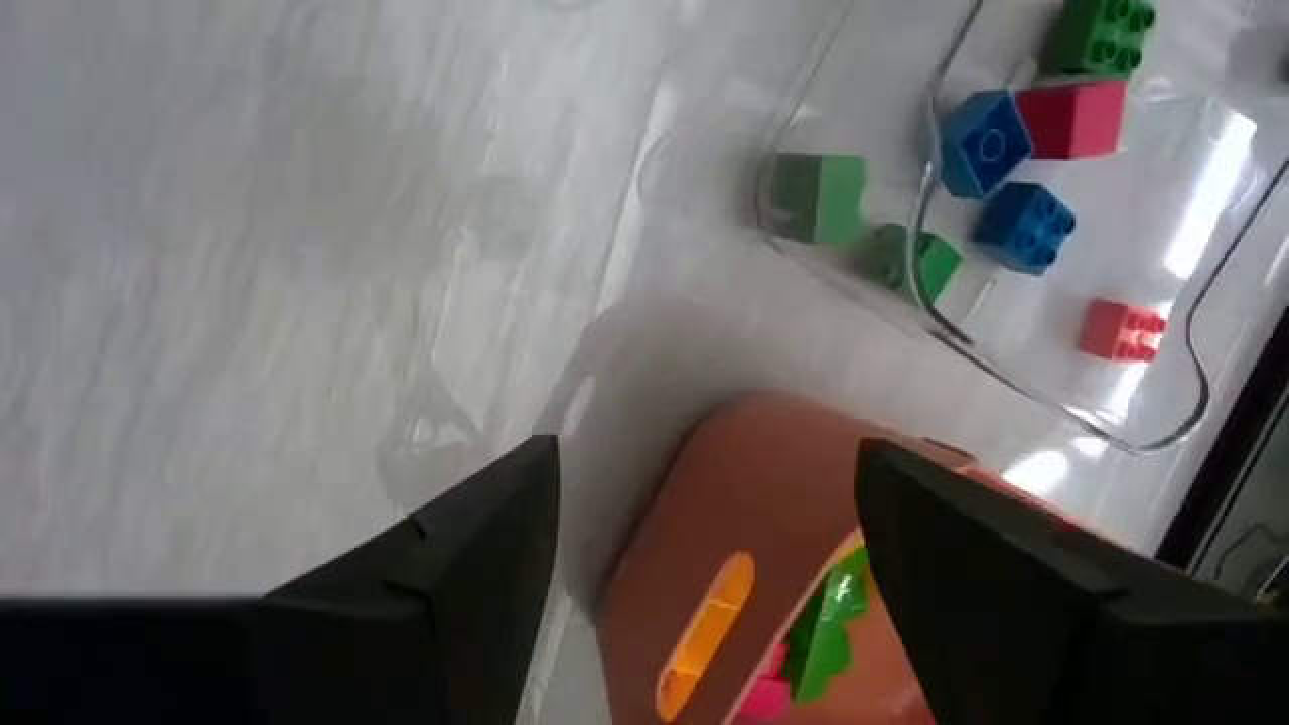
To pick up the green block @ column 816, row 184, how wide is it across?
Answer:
3.7cm
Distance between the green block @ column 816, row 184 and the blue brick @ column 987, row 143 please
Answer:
9.4cm
